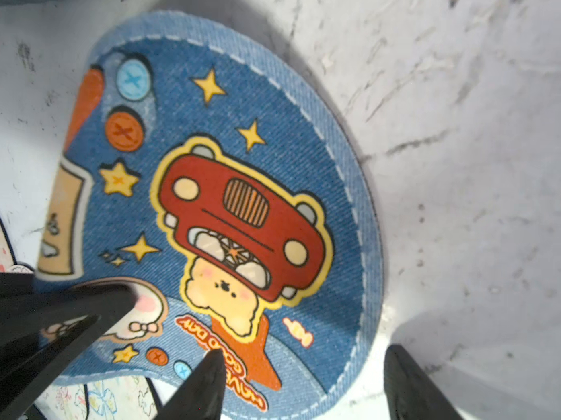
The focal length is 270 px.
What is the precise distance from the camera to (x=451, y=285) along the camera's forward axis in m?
0.080

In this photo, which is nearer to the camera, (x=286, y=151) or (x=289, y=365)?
(x=286, y=151)

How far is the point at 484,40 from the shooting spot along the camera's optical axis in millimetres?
64

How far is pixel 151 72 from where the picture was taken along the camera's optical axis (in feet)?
0.329

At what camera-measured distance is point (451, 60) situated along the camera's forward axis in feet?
0.224

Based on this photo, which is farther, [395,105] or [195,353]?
[195,353]

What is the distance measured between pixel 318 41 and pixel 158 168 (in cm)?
7.4

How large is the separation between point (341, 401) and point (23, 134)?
0.284 meters

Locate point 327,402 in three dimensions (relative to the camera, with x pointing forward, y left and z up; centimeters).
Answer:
(10.9, -2.0, -7.4)

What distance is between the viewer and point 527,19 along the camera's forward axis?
5.9 centimetres

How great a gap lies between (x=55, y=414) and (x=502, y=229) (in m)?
0.474

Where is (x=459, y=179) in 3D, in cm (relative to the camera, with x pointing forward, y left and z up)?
(7.3, -5.1, 0.8)

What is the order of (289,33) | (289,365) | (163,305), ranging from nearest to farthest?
1. (289,33)
2. (289,365)
3. (163,305)

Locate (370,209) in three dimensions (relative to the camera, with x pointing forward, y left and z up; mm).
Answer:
(86, -30, 0)

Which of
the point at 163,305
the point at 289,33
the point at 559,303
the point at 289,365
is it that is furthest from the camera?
the point at 163,305

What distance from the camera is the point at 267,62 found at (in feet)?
0.282

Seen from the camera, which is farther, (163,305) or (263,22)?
(163,305)

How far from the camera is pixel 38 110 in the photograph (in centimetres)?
20.6

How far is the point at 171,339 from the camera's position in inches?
5.54

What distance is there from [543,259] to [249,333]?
0.341 feet

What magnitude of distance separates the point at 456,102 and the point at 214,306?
0.373ft

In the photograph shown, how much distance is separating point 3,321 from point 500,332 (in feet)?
0.549

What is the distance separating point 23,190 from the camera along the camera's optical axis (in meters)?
0.253
